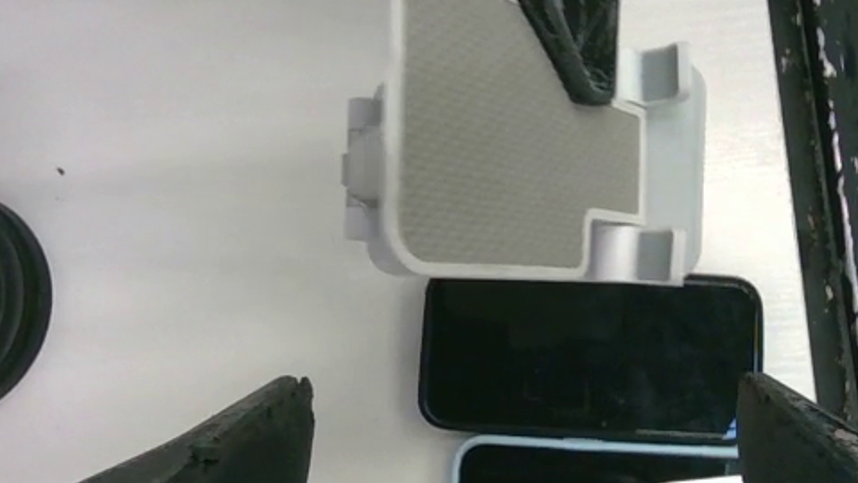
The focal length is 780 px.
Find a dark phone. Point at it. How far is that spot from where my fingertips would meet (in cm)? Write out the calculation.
Where the fingertips would meet: pixel (521, 394), depth ≈ 14.9 cm
Dark phone: pixel (555, 358), depth ≈ 34.5 cm
Ahead = object depth − fingertip depth = 34.5 − 14.9 = 19.6 cm
Right of the fingertips ≈ 1.2 cm
Down from the fingertips ≈ 0.9 cm
Distance = √(ahead² + right² + down²) = √(19.6² + 1.2² + 0.9²) = 19.7 cm
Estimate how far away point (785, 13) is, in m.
0.370
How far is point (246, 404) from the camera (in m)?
0.126
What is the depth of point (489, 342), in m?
0.347
